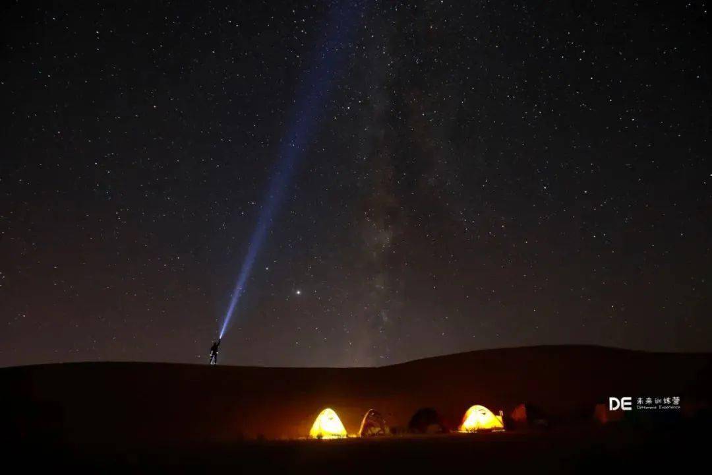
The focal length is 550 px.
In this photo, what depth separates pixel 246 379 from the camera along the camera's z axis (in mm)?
25438

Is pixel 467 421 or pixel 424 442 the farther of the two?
pixel 467 421

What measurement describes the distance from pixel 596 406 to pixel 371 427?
29.2ft

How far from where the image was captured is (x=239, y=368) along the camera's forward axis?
2648 centimetres

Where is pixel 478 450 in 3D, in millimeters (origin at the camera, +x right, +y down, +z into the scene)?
(2654, 4590, 11891)

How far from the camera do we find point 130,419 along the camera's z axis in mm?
20250

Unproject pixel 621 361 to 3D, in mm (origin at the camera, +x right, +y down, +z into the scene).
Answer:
(13150, 6126, 27297)

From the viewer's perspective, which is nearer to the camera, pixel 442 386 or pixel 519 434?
pixel 519 434

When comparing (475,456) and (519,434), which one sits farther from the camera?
(519,434)

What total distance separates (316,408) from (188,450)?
38.3 feet

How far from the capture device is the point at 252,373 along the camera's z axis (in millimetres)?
26141

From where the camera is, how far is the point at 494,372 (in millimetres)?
27688

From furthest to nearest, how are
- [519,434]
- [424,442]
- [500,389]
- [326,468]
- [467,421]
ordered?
[500,389] > [467,421] > [519,434] > [424,442] > [326,468]

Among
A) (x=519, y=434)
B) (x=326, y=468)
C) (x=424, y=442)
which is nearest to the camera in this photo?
(x=326, y=468)

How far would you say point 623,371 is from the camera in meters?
26.4

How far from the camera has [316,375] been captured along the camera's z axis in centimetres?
2775

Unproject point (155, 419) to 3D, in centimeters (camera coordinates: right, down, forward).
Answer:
(-745, 679, 2052)

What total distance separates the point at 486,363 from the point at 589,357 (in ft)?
16.9

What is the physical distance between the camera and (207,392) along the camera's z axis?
76.3 feet

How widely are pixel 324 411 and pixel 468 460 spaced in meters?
11.2

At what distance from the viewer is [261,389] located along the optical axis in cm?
2464

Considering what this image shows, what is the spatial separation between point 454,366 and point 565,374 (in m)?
5.53

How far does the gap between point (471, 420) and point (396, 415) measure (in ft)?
12.9
